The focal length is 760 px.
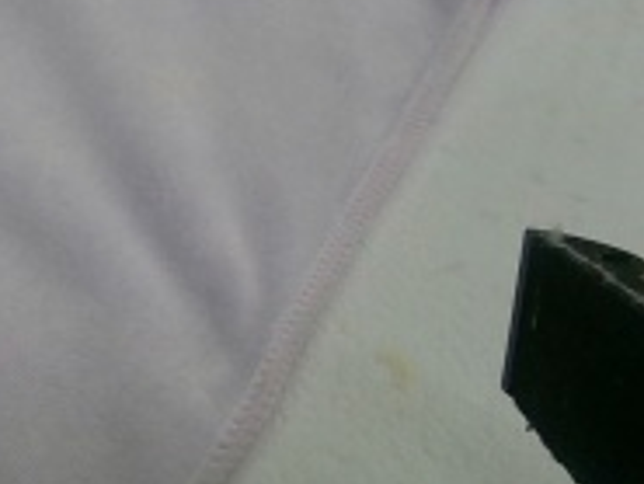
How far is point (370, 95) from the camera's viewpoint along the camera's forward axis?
229 mm

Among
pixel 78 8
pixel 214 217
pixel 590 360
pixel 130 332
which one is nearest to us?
pixel 590 360

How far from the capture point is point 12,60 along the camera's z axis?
221 mm

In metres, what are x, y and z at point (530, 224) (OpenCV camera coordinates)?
(0.050, -0.004, 0.201)

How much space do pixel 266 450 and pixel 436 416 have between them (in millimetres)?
36

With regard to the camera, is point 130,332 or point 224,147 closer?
point 130,332

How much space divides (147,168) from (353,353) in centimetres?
7.4

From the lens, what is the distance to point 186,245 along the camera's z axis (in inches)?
7.13

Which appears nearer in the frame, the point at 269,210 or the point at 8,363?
the point at 8,363

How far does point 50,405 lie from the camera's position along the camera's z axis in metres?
0.148

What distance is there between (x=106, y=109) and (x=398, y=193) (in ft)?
0.278

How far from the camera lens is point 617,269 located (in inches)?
3.73

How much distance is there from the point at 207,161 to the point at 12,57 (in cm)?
7.7

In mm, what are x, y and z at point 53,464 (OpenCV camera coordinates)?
(-52, 43, 140)

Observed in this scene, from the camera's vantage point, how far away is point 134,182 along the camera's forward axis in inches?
7.60

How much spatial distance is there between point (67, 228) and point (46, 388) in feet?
0.150

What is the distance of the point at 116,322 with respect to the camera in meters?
0.164

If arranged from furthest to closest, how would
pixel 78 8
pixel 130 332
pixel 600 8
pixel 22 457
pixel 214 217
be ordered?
1. pixel 600 8
2. pixel 78 8
3. pixel 214 217
4. pixel 130 332
5. pixel 22 457

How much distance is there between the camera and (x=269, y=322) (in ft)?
0.557

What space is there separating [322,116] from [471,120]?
0.042 meters

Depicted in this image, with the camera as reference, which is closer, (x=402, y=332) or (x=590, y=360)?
(x=590, y=360)

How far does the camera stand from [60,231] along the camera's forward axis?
17.8 cm

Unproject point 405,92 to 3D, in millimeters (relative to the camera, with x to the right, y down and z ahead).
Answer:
(23, -44, 231)
